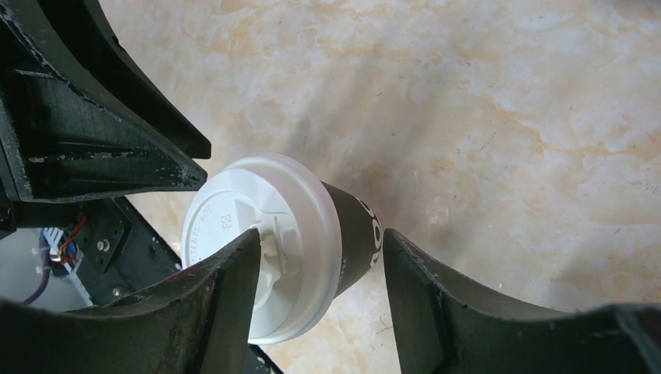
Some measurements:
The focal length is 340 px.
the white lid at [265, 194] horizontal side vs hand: left
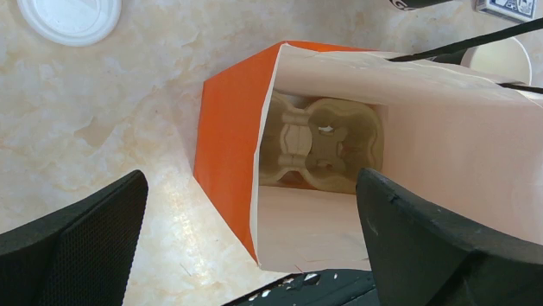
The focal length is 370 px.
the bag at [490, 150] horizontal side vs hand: right
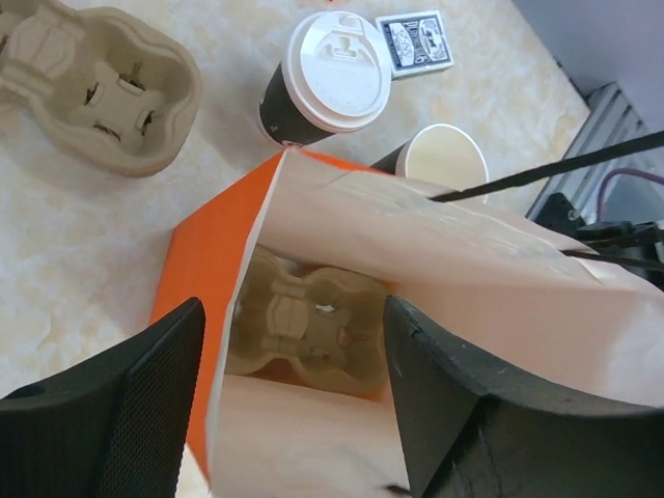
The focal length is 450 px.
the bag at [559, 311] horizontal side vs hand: right
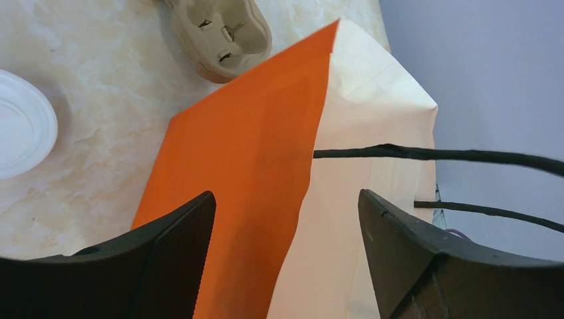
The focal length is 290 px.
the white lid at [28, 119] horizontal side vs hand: left
